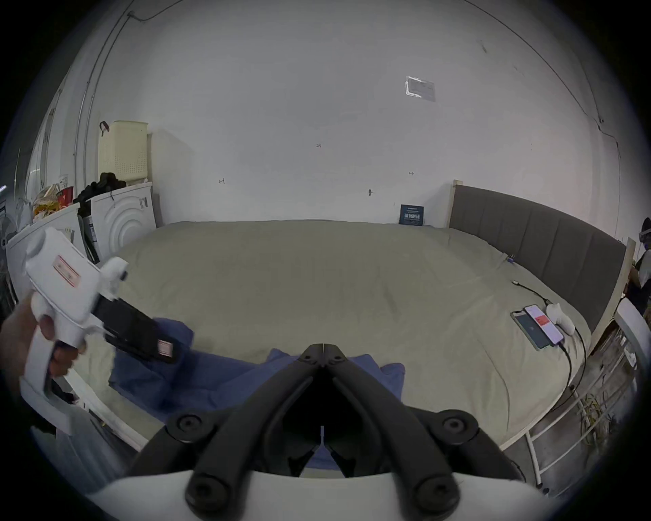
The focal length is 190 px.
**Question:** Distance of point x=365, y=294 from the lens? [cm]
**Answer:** 44.1 centimetres

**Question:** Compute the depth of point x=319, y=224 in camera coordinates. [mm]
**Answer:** 1046 millimetres

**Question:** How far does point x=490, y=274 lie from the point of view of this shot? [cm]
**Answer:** 51.1 centimetres

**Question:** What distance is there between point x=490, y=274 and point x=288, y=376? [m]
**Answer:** 0.737 metres

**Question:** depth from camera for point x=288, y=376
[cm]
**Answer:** 7.2 centimetres

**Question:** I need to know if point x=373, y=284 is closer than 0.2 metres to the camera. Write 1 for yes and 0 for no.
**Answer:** 0

